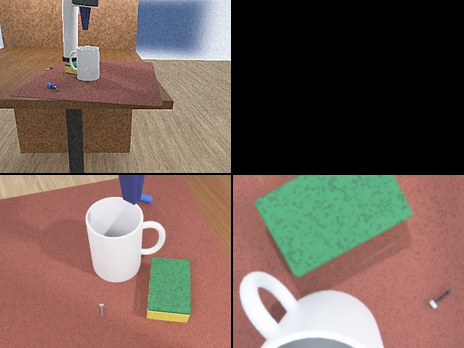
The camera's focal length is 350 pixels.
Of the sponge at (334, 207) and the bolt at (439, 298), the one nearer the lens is the sponge.
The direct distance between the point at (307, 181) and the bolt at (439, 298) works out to 0.14m.
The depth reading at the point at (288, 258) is 0.24m.
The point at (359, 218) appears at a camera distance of 0.24m.
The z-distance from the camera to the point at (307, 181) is 0.24m.
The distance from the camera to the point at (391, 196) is 0.24m.
